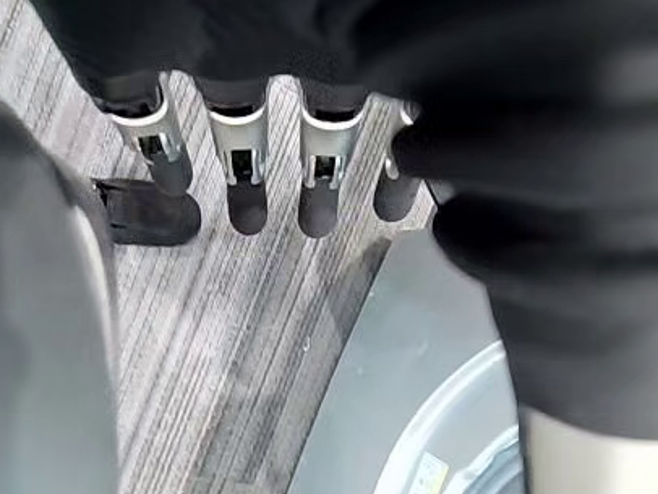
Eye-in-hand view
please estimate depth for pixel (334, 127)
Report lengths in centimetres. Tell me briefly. Close to 13.0 centimetres.
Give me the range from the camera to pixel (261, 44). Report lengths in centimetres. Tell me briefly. Somewhere near 7.8 centimetres.
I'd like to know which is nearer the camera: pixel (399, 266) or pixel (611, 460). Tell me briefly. Pixel (611, 460) is closest.
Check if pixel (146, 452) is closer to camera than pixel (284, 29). No
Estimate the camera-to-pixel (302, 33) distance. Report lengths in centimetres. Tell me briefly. Estimated at 7.3 centimetres.
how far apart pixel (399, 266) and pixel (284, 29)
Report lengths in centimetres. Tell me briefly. Around 50.2 centimetres, point to point.
